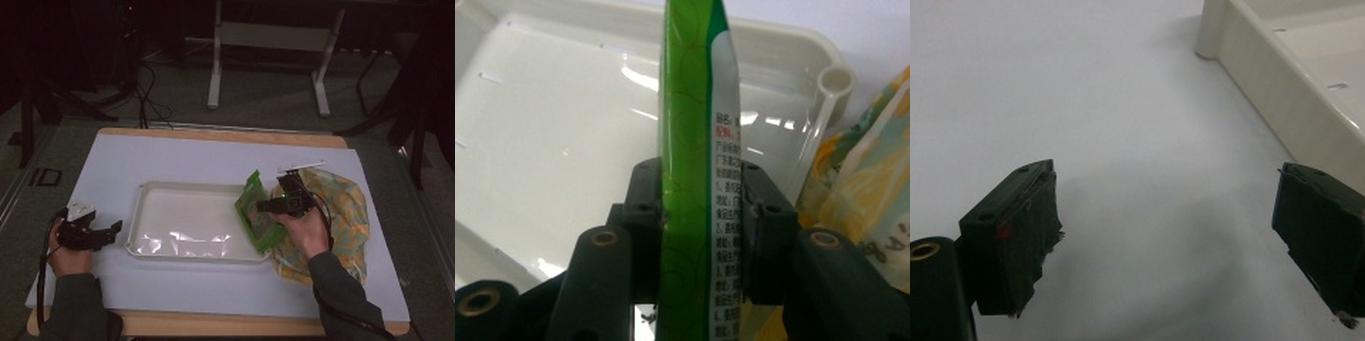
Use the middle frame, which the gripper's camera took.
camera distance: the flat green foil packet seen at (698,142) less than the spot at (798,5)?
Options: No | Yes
Yes
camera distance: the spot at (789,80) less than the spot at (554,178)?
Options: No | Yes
Yes
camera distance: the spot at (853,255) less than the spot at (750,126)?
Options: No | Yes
Yes
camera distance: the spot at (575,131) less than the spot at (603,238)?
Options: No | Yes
No
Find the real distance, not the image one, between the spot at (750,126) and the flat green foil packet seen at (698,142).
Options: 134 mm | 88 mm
134 mm
